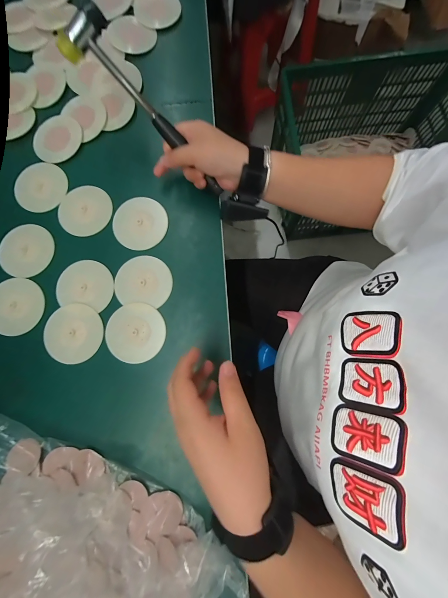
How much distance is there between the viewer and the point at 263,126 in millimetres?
1193

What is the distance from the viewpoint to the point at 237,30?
953 millimetres

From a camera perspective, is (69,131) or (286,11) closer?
(69,131)

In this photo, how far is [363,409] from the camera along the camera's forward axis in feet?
0.677

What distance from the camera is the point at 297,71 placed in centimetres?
82.9

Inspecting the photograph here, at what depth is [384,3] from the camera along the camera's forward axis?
3.571 feet

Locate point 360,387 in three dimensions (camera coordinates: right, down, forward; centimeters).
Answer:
(11.9, 7.7, 21.7)

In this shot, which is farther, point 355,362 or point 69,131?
point 69,131

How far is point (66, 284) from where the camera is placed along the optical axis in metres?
0.377

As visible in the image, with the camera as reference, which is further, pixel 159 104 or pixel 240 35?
pixel 240 35

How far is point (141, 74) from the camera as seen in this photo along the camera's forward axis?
0.439 metres

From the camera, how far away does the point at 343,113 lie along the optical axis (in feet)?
3.327

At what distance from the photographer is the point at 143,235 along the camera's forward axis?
0.391 meters

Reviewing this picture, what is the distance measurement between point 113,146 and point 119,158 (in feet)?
0.082

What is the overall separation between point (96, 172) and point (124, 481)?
0.465 meters

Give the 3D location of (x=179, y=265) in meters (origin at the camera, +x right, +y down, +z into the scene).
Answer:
(-0.069, -0.051, 0.384)

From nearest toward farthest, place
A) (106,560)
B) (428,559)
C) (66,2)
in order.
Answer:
(428,559) → (106,560) → (66,2)

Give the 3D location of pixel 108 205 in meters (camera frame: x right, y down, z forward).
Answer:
(-0.186, -0.149, 0.399)

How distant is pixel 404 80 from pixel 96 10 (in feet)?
3.617

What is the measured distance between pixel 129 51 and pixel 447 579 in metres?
0.751

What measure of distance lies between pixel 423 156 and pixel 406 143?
3.501ft

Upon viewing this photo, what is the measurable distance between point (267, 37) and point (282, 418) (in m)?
1.353

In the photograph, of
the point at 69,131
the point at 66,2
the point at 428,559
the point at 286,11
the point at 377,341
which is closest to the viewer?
the point at 428,559
